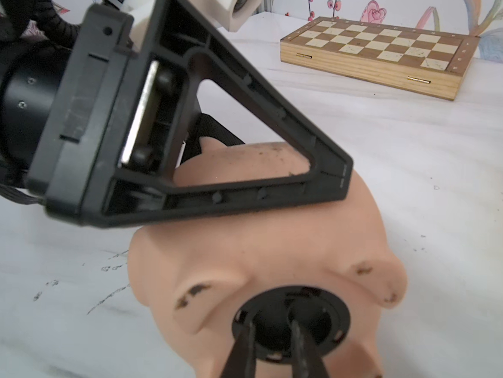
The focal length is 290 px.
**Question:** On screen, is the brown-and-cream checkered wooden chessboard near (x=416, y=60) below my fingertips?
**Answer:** no

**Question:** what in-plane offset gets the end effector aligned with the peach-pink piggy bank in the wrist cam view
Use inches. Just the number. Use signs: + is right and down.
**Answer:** [-0.8, -1.0]

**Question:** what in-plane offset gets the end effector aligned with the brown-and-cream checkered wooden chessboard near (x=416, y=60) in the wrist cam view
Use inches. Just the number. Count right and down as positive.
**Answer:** [6.8, -2.0]

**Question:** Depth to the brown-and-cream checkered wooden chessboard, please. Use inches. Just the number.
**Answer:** 13.7

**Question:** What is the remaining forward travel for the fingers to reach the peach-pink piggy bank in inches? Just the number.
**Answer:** 0.2

